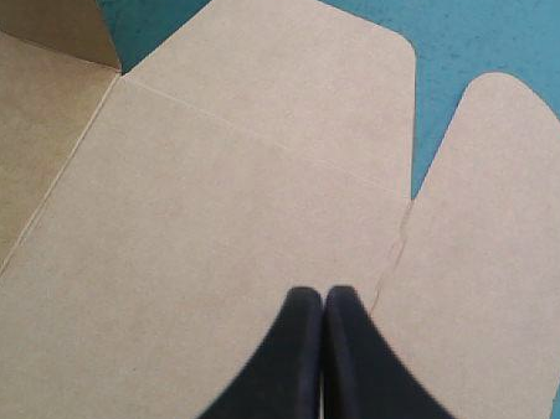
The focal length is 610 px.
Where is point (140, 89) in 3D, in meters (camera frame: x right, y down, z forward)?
(-0.080, -0.069, 0.356)

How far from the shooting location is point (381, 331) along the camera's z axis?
31.4cm

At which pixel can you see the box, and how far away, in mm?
(165,248), 322 mm

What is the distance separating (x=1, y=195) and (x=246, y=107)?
136mm

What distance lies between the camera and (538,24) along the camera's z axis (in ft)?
1.207

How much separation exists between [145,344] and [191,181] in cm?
8.6

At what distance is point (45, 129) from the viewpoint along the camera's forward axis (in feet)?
1.121

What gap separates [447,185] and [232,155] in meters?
0.121

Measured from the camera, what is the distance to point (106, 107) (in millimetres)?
351

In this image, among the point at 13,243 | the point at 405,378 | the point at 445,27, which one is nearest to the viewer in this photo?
the point at 405,378

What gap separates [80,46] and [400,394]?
313mm

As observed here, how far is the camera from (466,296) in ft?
1.049

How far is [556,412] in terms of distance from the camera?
30.8cm

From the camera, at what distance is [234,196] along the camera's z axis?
1.089 ft

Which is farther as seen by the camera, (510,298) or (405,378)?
(510,298)

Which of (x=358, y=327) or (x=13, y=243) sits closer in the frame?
(x=358, y=327)

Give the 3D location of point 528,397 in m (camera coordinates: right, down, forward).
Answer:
(0.123, 0.093, 0.308)

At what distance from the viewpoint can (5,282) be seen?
1.028 ft
